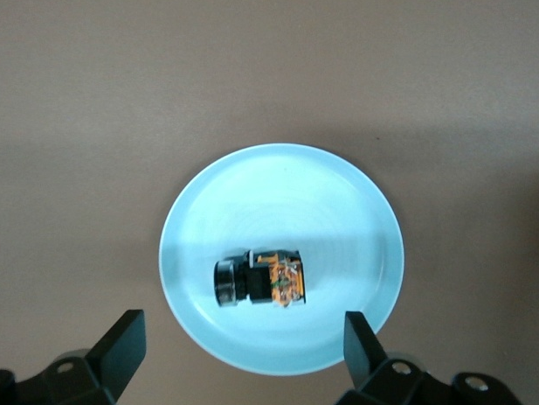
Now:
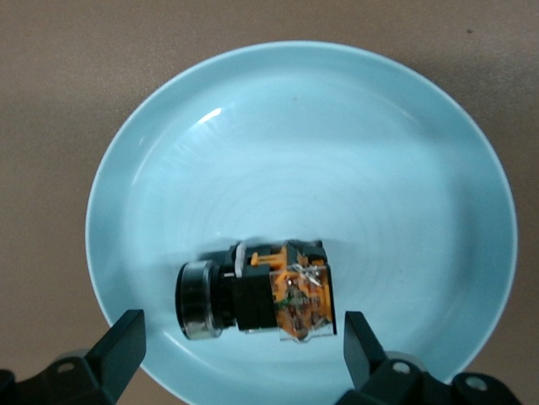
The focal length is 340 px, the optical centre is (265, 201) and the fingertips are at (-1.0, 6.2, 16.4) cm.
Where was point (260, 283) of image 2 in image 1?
[263, 272]
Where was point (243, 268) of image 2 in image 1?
[253, 263]
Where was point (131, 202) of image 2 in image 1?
[186, 224]
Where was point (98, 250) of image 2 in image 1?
[166, 255]
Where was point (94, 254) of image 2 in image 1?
[163, 256]
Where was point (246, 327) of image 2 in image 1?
[254, 298]
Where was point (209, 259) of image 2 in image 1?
[232, 259]
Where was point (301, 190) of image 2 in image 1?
[287, 220]
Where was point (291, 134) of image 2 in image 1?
[282, 188]
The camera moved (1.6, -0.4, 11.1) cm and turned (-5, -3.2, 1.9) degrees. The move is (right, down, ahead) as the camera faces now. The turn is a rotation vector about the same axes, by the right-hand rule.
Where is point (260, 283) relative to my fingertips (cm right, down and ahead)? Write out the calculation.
Same point in image 1: (263, 272)
Lens distortion: small
Corrected for the turn = (263, 272) rotated by (5, 3.2, -1.9) degrees = (284, 241)
Shift in y = 241 − 283 = -42 px
Pixels from centre = 241 − 201 = 40 px
Depth = (focal length × move down − pixels from centre × move ahead) ÷ shift = (340 × (-0.4) − 40 × 11.1) ÷ (-42) = (-136 − 444) ÷ (-42) = -580 ÷ (-42) = 13.8 cm
Right of the camera = (x − centre x) × depth ÷ focal length = (260 − 265) × 13.8 ÷ 340 = -0.2 cm
Down from the camera = (y − centre y) × depth ÷ focal length = (283 − 201) × 13.8 ÷ 340 = 3.3 cm
From the fingertips = (right, down, depth) − fingertips = (-0.2, 3.3, 13.8) − (-1.0, 6.2, 16.4) = (0.8, -2.9, -2.6) cm
Between the fingers? no
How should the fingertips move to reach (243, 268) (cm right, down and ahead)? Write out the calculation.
Same point in image 1: (253, 263)
Lens distortion: small
Corrected for the turn = (253, 263) rotated by (5, 3.2, -1.9) degrees = (274, 233)
Shift in y = 233 − 268 = -35 px
Pixels from centre = 233 − 201 = 32 px
Depth = (focal length × move down − pixels from centre × move ahead) ÷ shift = (340 × (-0.4) − 32 × 11.1) ÷ (-35) = (-136 − 355.2) ÷ (-35) = -491.2 ÷ (-35) = 14.0 cm
Right of the camera = (x − centre x) × depth ÷ focal length = (243 − 265) × 14.0 ÷ 340 = -0.9 cm
Down from the camera = (y − centre y) × depth ÷ focal length = (268 − 201) × 14.0 ÷ 340 = 2.8 cm
From the fingertips = (right, down, depth) − fingertips = (-0.9, 2.8, 14.0) − (-1.0, 6.2, 16.4) = (0.1, -3.4, -2.4) cm
Between the fingers? no
